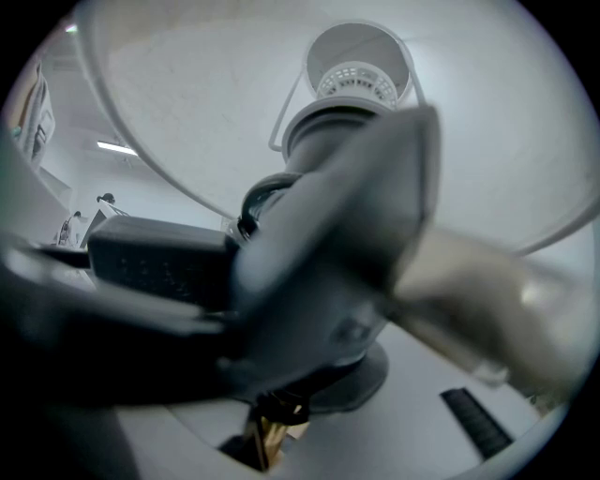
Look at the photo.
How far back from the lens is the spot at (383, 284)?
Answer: around 2.9 inches
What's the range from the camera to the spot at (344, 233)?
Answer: around 2.8 inches
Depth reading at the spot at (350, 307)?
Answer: around 2.8 inches
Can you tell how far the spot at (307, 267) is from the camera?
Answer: around 2.6 inches
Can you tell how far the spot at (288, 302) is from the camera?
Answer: around 2.6 inches
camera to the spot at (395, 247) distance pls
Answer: around 2.9 inches
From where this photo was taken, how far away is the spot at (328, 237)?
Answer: around 2.7 inches
